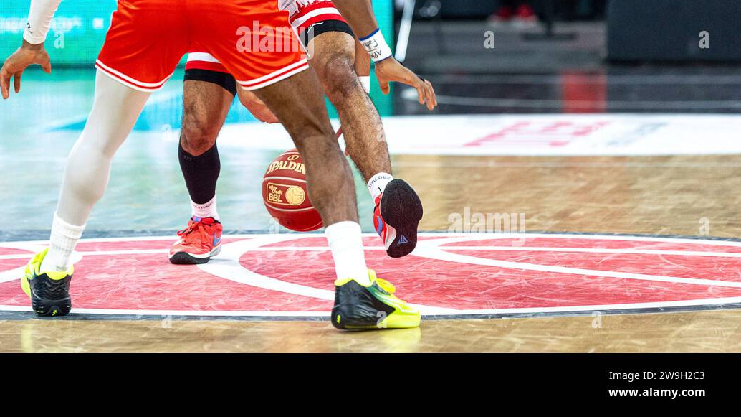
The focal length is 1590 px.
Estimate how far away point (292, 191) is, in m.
6.594
